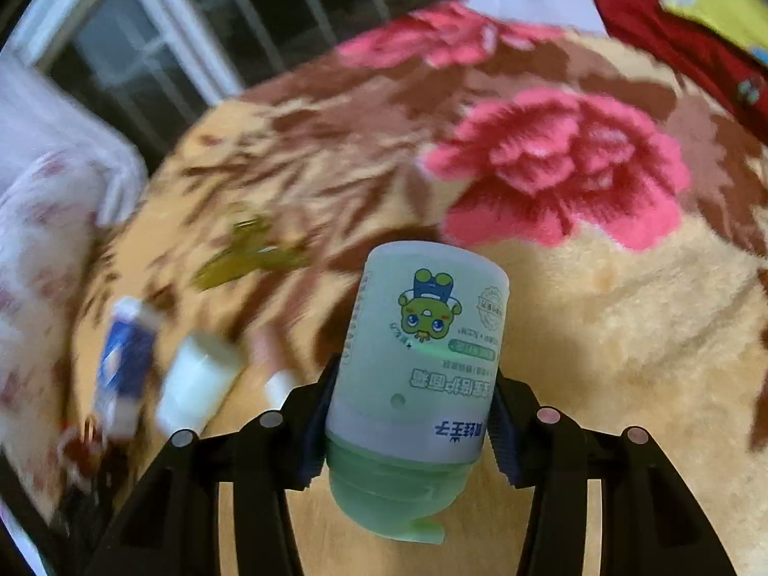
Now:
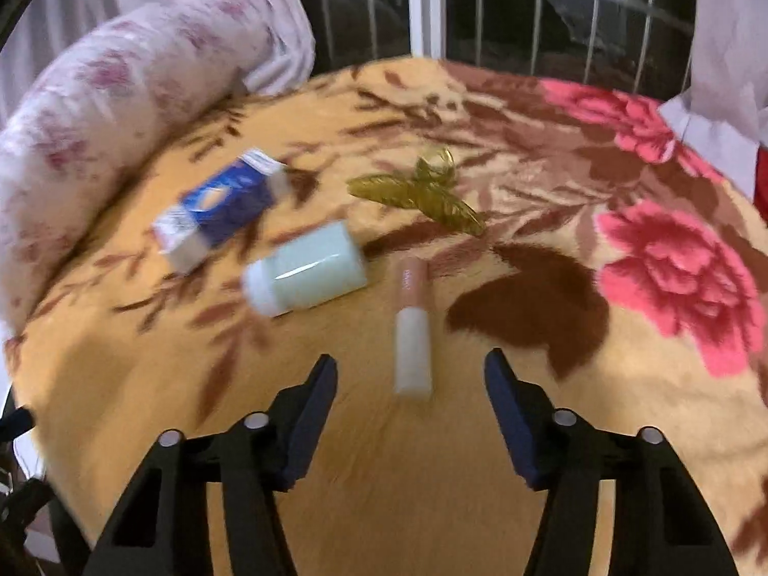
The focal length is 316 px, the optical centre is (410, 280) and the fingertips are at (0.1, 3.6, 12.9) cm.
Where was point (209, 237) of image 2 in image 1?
[130, 393]
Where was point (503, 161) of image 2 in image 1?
[318, 163]
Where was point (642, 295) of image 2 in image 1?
[506, 215]
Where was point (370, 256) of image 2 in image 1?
[237, 339]
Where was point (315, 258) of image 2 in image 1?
[188, 378]
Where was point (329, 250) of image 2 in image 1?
[192, 367]
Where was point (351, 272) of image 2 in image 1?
[220, 372]
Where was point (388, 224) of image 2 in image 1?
[238, 299]
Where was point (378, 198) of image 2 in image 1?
[220, 281]
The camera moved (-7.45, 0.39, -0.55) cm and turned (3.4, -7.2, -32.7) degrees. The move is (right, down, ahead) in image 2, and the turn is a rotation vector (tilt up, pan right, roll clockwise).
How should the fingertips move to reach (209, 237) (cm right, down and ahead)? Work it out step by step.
Same point in image 1: (130, 393)
Lens distortion: too large to triangulate
Depth ≈ 19.7 cm
Right of the camera ≈ -14.9 cm
Down from the camera ≈ -3.2 cm
Offset = (right, down, depth) − fingertips = (-14.9, -3.2, 19.7) − (0.1, 3.6, 12.9) = (-15.0, -6.8, 6.8) cm
Is that point where the fingertips would close? no
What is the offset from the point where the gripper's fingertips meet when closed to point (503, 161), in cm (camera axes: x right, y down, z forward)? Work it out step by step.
Same point in image 1: (318, 163)
Lens distortion: too large to triangulate
Depth ≈ 27.4 cm
Right of the camera ≈ 8.8 cm
Down from the camera ≈ -11.2 cm
Offset = (right, down, depth) − fingertips = (8.8, -11.2, 27.4) − (0.1, 3.6, 12.9) = (8.7, -14.8, 14.5) cm
Is that point where the fingertips would close? no
